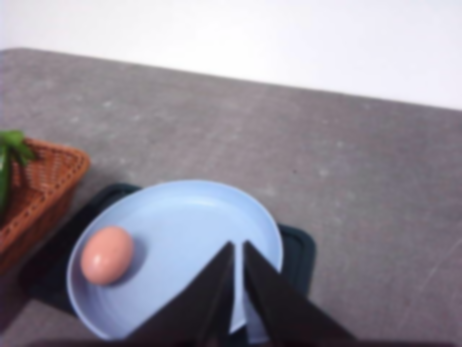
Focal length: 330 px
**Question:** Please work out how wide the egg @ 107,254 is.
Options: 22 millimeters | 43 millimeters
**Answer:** 43 millimeters

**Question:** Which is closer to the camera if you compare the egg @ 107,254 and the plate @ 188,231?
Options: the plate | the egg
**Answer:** the egg

